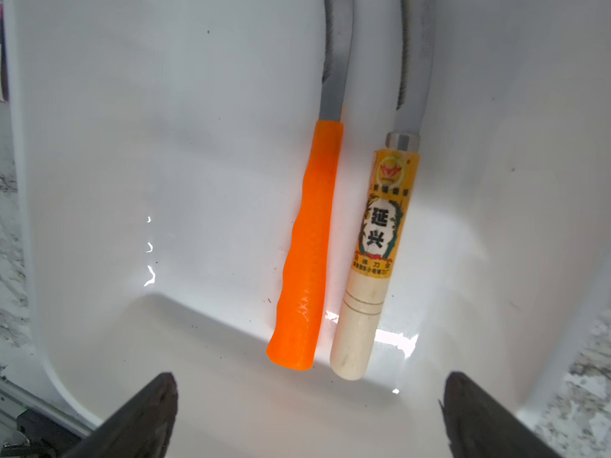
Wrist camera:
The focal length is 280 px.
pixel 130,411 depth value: 7.5 centimeters
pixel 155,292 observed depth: 20.9 centimeters
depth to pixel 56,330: 14.5 centimeters
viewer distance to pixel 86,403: 14.7 centimeters
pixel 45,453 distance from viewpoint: 27.7 centimeters
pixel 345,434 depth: 17.2 centimeters
